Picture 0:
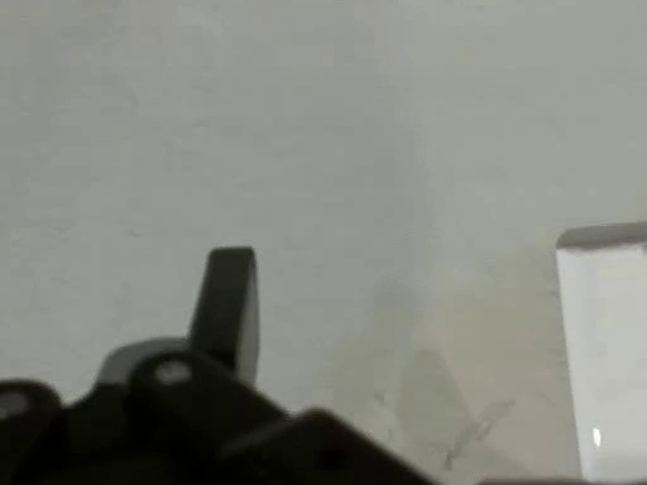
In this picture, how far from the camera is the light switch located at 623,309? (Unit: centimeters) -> roughly 22.8 cm
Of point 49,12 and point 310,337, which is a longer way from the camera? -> point 49,12
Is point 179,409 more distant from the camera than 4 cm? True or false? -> true
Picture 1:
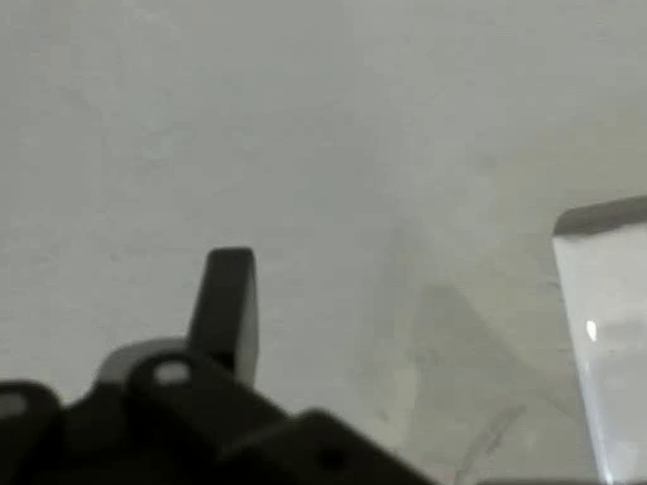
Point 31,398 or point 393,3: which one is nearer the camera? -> point 31,398
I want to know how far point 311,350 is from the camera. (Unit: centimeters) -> roughly 24.0 cm
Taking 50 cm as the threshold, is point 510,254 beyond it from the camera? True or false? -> false
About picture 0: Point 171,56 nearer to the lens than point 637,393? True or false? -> false
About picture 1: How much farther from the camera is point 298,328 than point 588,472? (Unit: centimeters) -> roughly 3.3 cm
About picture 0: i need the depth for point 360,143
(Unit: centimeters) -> roughly 26.6 cm
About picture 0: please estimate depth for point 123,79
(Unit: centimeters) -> roughly 29.5 cm
